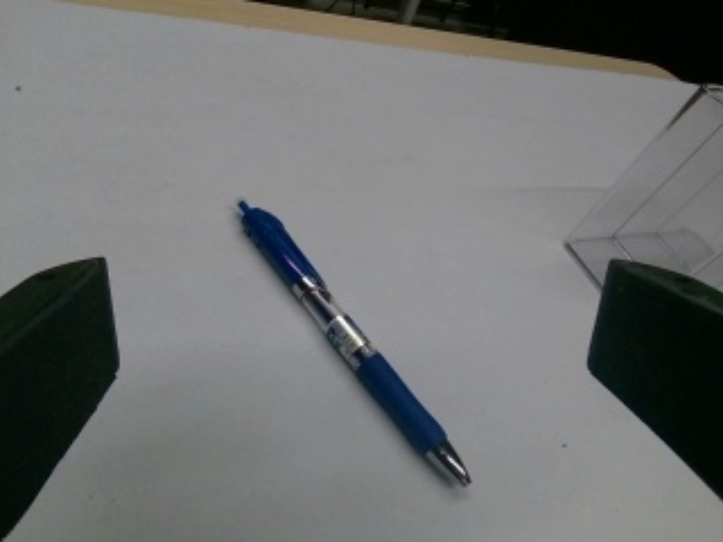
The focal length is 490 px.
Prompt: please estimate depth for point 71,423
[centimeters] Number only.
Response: 7.3

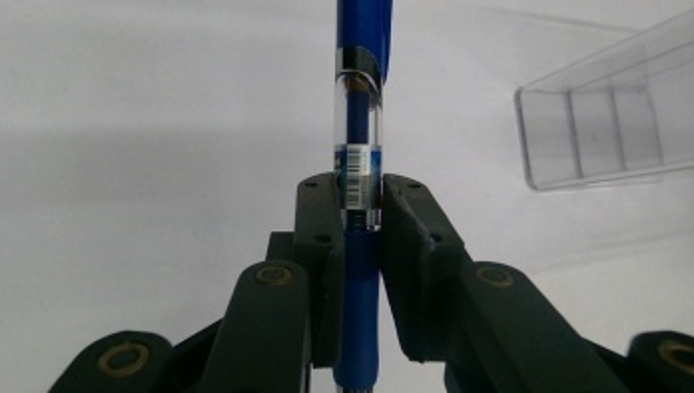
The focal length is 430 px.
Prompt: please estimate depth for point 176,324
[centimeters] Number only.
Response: 15.9

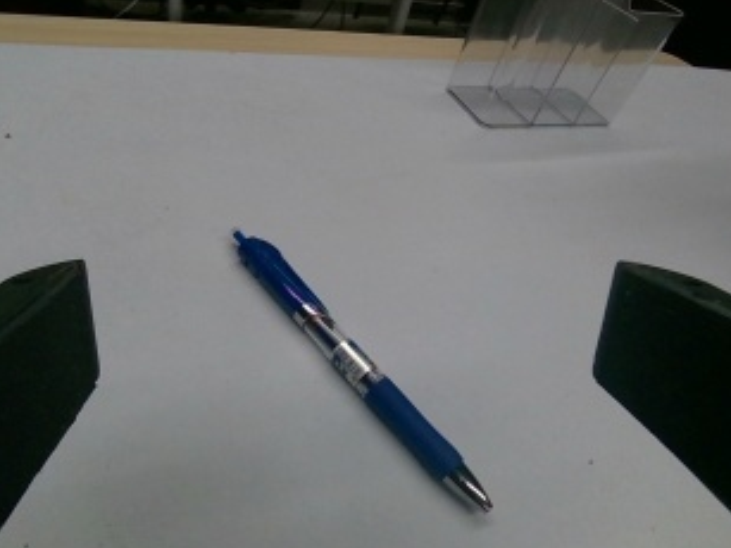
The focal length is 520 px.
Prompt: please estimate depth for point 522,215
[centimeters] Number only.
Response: 31.0

